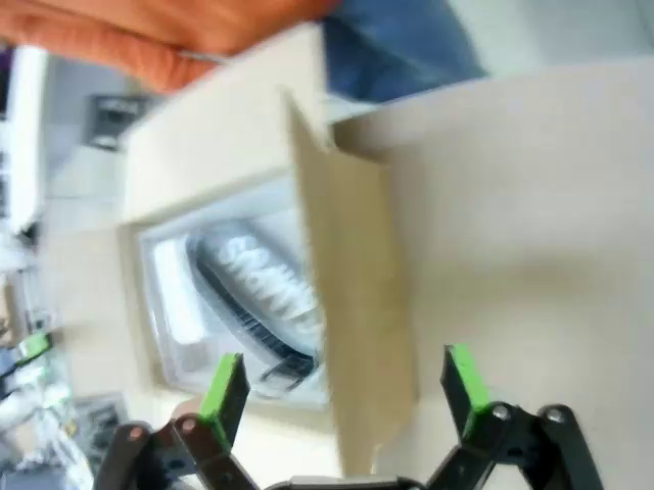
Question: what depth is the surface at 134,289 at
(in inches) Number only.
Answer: 18.4

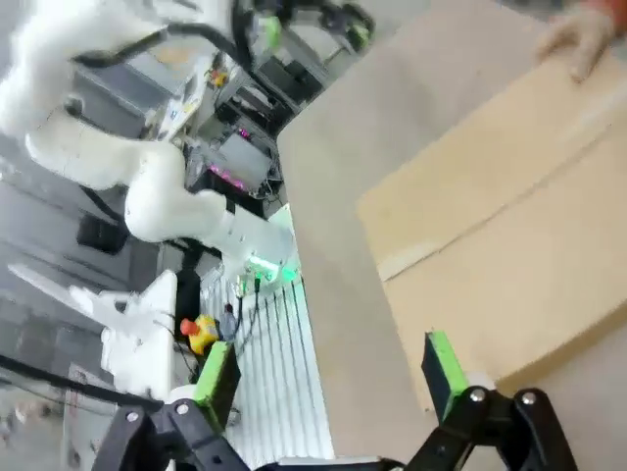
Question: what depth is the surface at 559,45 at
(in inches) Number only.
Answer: 11.0

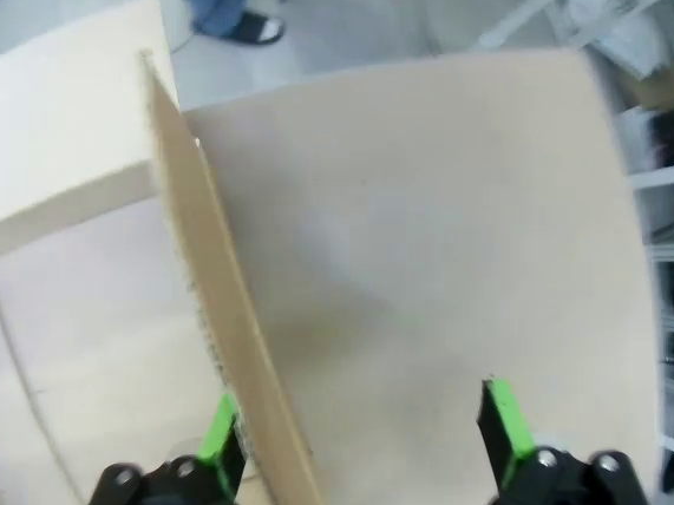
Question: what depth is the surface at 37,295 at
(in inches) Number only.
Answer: 11.7

